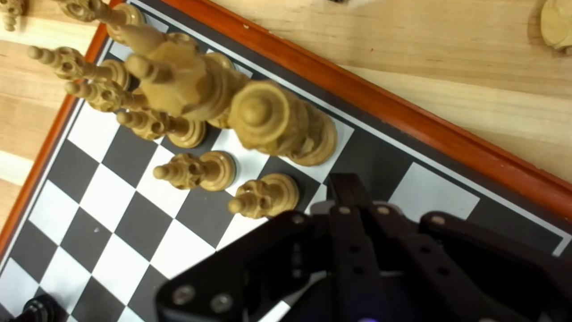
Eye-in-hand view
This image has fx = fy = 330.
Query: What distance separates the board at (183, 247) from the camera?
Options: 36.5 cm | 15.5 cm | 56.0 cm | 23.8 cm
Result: 23.8 cm
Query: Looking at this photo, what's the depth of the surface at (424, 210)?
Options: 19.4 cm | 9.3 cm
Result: 19.4 cm
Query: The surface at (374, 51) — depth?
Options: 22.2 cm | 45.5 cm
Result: 22.2 cm
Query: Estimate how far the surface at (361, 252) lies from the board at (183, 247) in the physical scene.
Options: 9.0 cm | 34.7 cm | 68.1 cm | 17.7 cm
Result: 17.7 cm
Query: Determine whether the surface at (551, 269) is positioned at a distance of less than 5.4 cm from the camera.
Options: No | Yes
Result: No
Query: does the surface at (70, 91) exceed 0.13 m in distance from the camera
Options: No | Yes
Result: Yes
